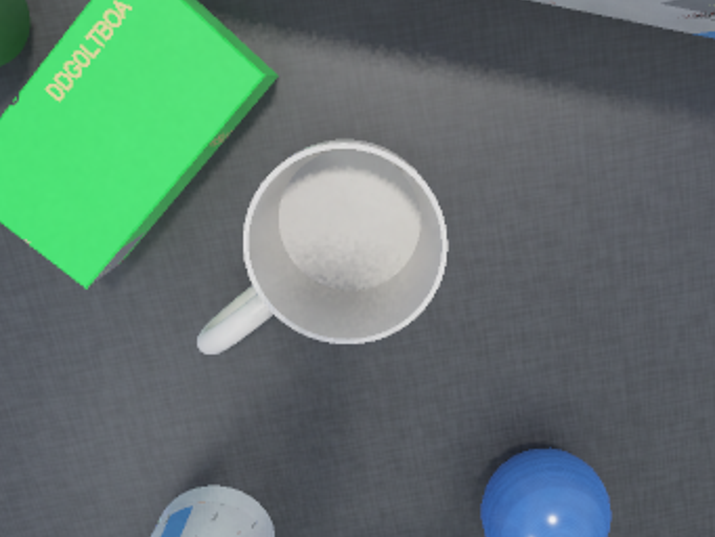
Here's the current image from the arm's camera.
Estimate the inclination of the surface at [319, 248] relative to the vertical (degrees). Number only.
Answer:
90
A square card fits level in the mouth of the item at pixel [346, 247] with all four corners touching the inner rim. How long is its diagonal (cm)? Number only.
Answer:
6.8
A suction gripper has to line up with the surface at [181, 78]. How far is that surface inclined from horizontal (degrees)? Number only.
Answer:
0
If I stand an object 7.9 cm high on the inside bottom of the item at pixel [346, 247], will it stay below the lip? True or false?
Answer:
False
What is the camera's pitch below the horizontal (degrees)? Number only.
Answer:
77
